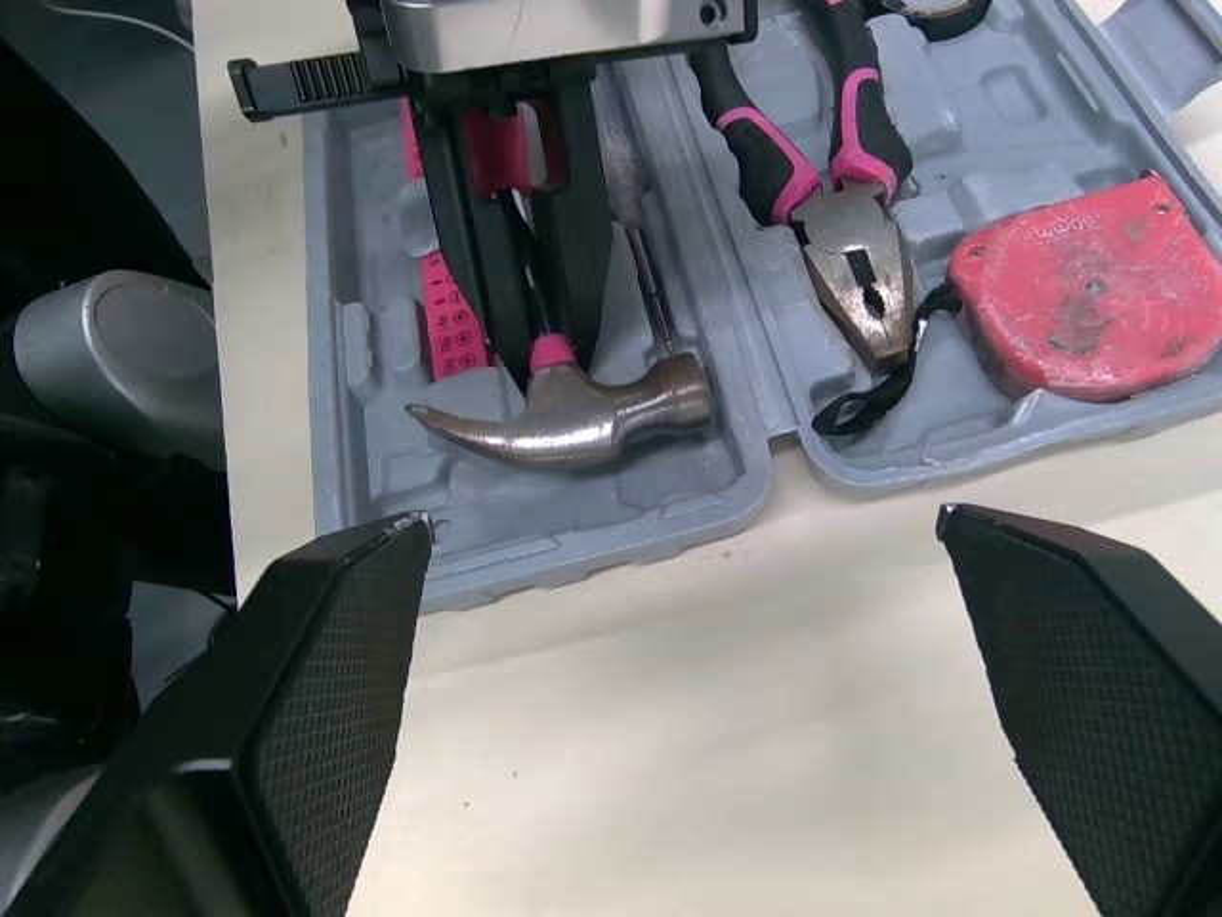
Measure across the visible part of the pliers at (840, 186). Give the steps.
True size ≈ 4.6 cm
Edge pixels: (759, 222), (909, 156)
Apparent size = √((909 - 759)² + (222 - 156)²) = 164 px
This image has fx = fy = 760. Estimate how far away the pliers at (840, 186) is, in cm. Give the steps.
Distance = focal length × true size / apparent size = 760 × 4.6 / 164 = 21.3 cm
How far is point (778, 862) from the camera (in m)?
0.16
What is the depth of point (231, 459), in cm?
22.8
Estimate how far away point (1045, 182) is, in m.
0.21
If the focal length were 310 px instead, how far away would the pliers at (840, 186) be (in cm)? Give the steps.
Distance = focal length × true size / apparent size = 310 × 4.6 / 164 = 8.7 cm
